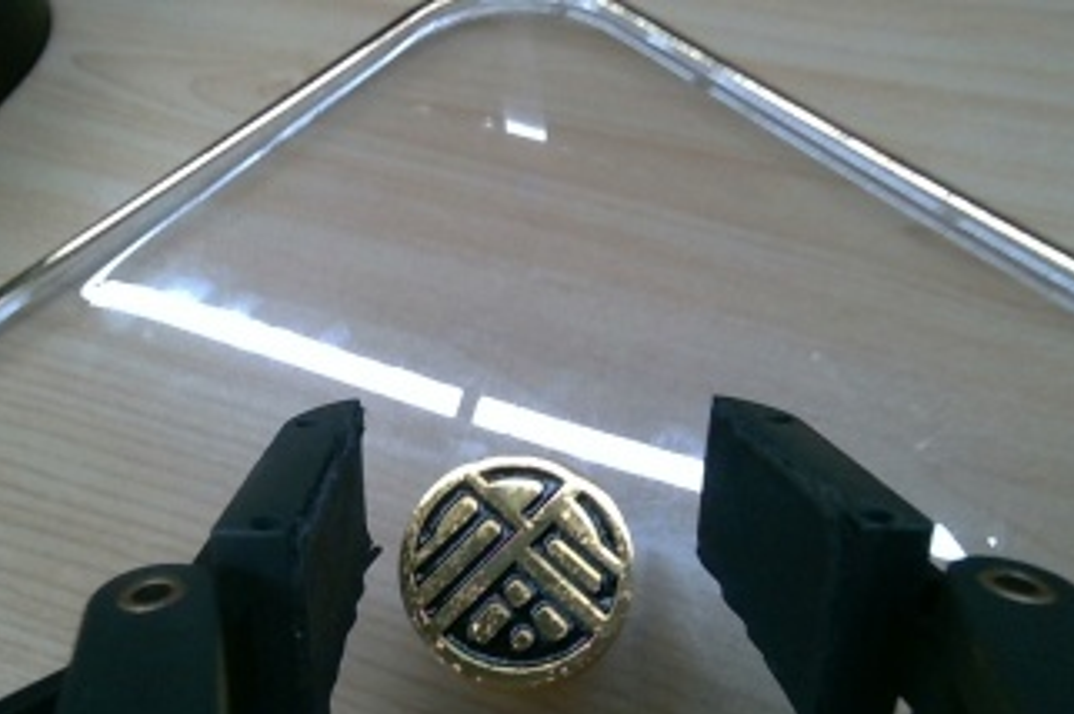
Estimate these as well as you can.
object width the round black-and-gold disc: 3.4 cm
the round black-and-gold disc camera distance: 11.0 cm
